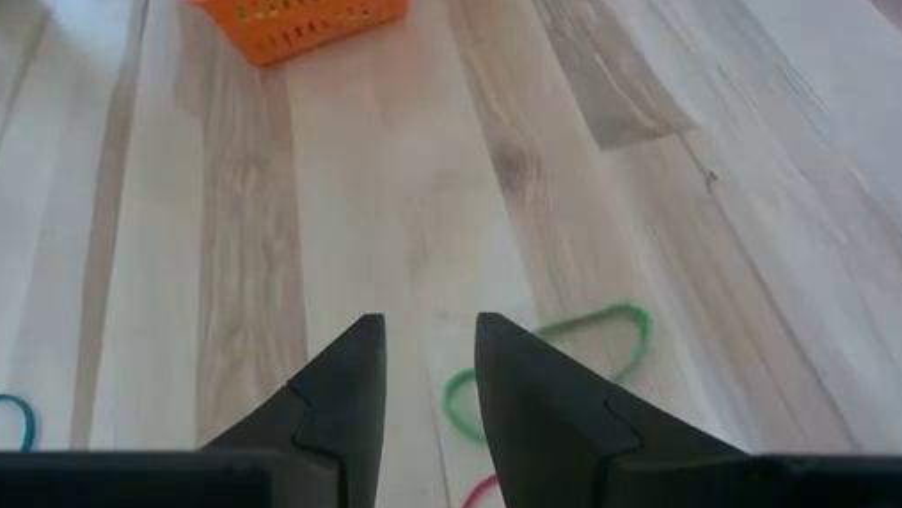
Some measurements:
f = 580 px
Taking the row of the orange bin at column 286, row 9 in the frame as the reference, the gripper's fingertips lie below it.
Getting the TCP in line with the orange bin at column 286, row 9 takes 2.2 inches to the left and 2.4 inches up.
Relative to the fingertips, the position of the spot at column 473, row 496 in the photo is lower.
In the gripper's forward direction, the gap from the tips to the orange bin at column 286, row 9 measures 8.1 inches.
